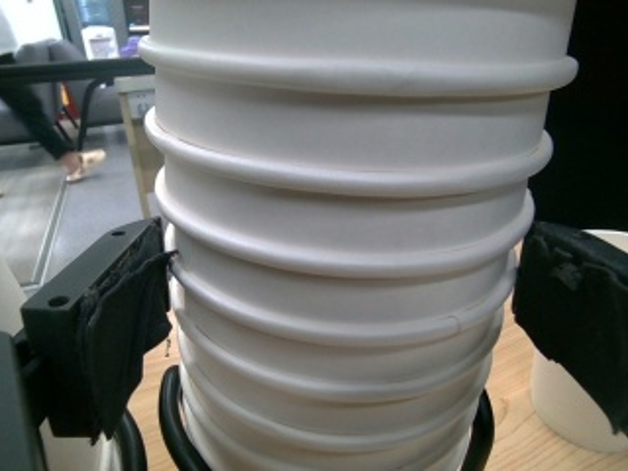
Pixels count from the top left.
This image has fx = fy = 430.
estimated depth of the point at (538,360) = 27.2 cm
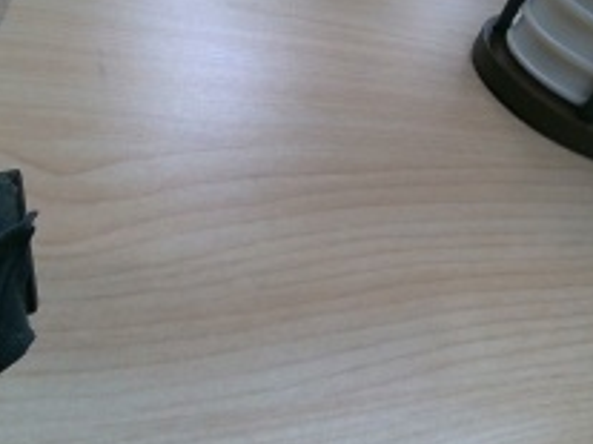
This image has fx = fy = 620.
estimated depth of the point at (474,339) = 17.5 cm
